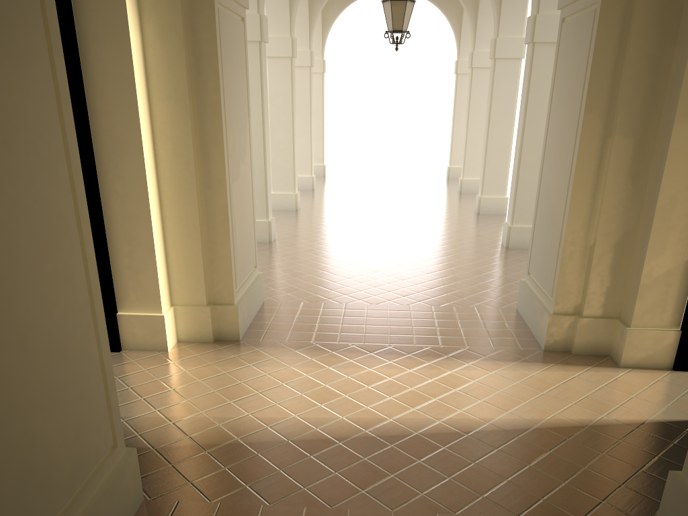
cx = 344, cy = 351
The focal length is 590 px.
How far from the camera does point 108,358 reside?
3.62 m

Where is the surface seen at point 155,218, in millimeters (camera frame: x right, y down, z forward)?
(-1971, -1393, 6153)

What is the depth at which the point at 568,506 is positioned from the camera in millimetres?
4098

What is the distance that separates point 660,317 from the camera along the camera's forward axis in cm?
611

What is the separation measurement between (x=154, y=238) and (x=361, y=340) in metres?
2.55

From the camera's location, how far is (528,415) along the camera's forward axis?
17.4ft

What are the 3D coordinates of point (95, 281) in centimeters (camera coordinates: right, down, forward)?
(-145, -41, 342)

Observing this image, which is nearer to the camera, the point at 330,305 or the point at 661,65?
the point at 661,65

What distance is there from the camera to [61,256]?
3050 millimetres

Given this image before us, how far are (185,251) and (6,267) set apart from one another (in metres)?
3.94

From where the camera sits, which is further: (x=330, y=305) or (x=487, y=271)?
(x=487, y=271)

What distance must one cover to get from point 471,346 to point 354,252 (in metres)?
4.78

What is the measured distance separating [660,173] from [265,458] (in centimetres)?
456

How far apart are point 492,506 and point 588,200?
363 centimetres

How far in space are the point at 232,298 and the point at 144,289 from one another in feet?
3.19

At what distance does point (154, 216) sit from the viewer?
241 inches

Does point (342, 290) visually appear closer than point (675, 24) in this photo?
No

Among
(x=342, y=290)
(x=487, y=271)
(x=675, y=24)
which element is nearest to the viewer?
(x=675, y=24)

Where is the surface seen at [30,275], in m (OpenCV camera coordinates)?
(-1.48, -0.36, 2.79)

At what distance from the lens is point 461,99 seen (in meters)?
21.0

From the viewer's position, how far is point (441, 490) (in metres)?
4.26

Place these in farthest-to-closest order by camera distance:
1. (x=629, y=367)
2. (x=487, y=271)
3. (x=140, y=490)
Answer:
(x=487, y=271) > (x=629, y=367) > (x=140, y=490)

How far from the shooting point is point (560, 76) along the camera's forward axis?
6.60 m
